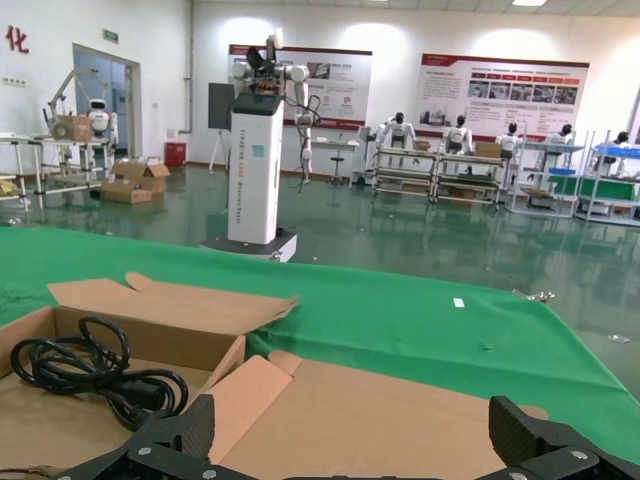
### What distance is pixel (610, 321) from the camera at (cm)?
256.4 cm or so.

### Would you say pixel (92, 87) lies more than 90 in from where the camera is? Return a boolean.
true

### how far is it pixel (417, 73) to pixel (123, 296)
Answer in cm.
Around 670.7 cm, point to point.

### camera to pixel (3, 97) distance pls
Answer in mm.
4331 mm or so.

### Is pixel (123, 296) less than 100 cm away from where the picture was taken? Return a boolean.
true

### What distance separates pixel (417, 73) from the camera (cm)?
It's 637.7 cm away.

